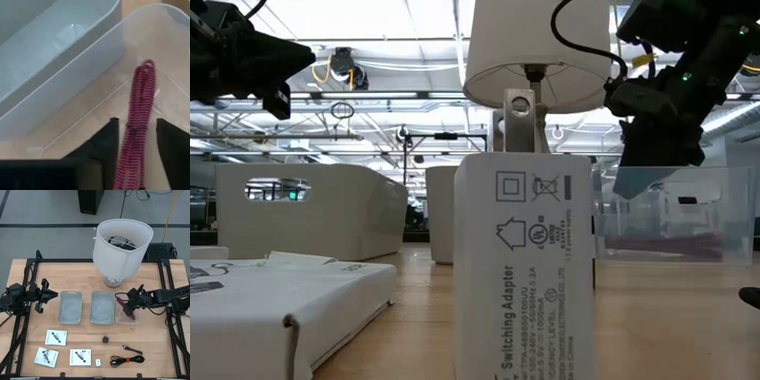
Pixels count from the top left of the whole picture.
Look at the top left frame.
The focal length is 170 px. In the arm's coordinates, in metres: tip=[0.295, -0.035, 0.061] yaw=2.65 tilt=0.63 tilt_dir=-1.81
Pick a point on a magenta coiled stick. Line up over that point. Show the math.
Magenta coiled stick: at (136, 121)
Spot straight below the gripper: (141, 128)
Error right in the image ~ -0.003 m
Error up in the image ~ 0.006 m
Image right, in the arm's axes = (cos(yaw), sin(yaw)) = (cos(2.65), sin(2.65)) = (-0.882, 0.472)
Image up, in the arm's axes = (-sin(yaw), cos(yaw)) = (-0.472, -0.882)
Move = error right * image right + error up * image up = -0.003 * (-0.882, 0.472) + 0.006 * (-0.472, -0.882) = (0.000, -0.007) m
New position = tip + move = (0.295, -0.035) + (0.000, -0.007) = (0.295, -0.042) m
Distance to move = sqrt(0.000**2 + (-0.007)**2) = 0.007 m
Lined up already (within 0.02 m)? 0.007 < 0.02, so yes
